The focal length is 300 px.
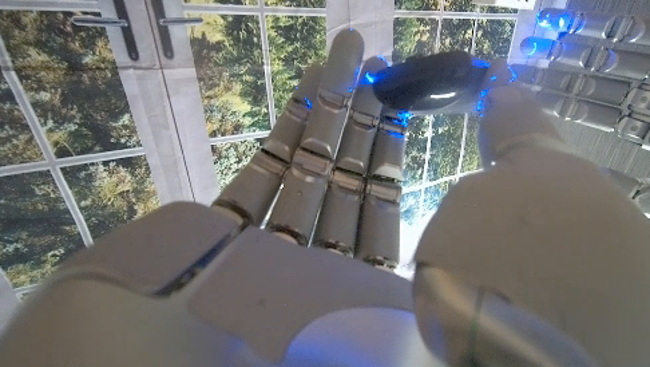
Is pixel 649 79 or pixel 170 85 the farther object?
pixel 170 85

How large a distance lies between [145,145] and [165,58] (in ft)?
0.456

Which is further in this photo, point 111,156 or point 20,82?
point 111,156

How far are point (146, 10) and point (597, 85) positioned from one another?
0.558 meters

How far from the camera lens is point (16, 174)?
49.5 centimetres

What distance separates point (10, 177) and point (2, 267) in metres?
0.153

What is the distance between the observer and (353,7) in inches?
22.15

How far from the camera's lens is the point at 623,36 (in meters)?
0.202

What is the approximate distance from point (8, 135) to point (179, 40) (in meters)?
0.260

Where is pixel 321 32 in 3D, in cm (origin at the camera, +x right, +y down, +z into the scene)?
(-0.3, -26.2, 55.9)

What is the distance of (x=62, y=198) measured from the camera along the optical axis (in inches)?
20.88

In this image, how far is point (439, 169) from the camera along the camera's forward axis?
32.93 inches

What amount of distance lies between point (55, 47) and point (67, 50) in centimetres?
1.2

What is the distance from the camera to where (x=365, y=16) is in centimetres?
57.9

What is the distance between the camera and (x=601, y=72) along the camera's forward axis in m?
0.220

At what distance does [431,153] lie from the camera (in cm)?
79.6

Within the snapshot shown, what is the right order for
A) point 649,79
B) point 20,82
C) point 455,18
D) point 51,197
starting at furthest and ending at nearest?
point 455,18
point 51,197
point 20,82
point 649,79

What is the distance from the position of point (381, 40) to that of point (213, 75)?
13.26 inches

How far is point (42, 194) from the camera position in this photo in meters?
0.518

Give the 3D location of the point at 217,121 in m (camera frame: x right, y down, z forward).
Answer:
(-0.189, -0.104, 0.561)

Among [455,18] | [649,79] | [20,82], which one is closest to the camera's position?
[649,79]

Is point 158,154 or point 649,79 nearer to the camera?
point 649,79

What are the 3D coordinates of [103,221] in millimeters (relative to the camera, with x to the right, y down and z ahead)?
(-379, 60, 569)
